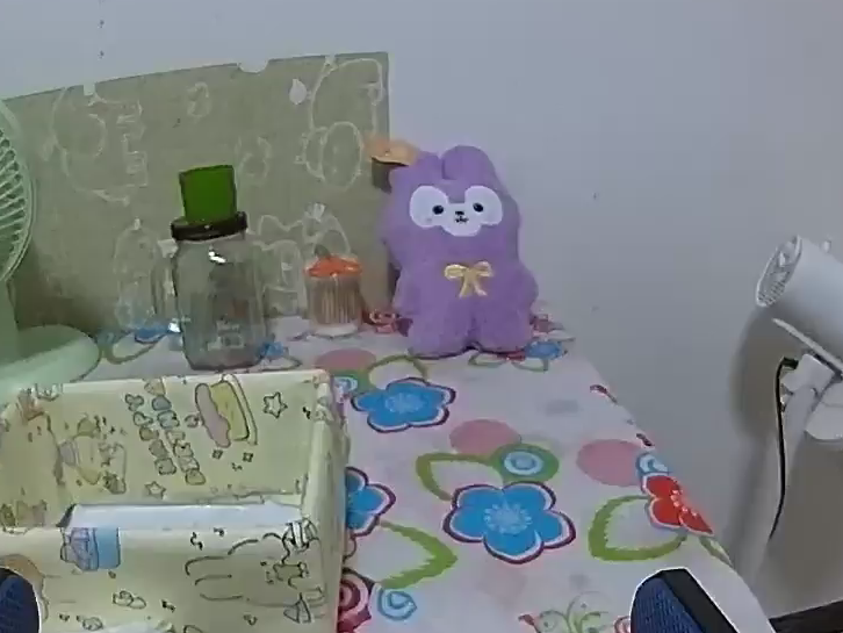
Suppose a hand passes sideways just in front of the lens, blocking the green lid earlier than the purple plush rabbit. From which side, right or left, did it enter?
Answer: left
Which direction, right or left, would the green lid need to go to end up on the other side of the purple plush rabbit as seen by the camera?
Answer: right
